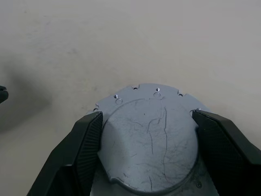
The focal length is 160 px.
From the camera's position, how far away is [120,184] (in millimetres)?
76

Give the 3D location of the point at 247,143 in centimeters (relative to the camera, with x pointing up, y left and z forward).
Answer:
(-1.8, -4.6, 6.2)

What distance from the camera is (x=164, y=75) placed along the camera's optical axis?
6.35 inches

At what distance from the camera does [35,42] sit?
0.19 metres

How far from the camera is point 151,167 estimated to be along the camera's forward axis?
78 millimetres

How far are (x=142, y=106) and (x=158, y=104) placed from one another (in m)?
0.01

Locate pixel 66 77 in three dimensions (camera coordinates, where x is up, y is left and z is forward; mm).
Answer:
(21, 63, 163)

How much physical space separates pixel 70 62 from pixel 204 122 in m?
0.15

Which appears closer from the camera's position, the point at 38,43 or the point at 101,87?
the point at 101,87

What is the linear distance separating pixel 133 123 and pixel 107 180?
1.27 inches

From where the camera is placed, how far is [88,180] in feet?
0.23

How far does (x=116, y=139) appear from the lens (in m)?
0.09

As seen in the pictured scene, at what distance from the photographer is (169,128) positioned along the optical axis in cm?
9.0

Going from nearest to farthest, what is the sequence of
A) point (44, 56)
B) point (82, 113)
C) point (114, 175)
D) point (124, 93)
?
1. point (114, 175)
2. point (124, 93)
3. point (82, 113)
4. point (44, 56)

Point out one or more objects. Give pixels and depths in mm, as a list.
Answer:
- lid (151, 135): 88 mm

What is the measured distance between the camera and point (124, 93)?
0.11m

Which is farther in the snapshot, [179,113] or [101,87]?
[101,87]

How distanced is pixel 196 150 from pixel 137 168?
0.03m
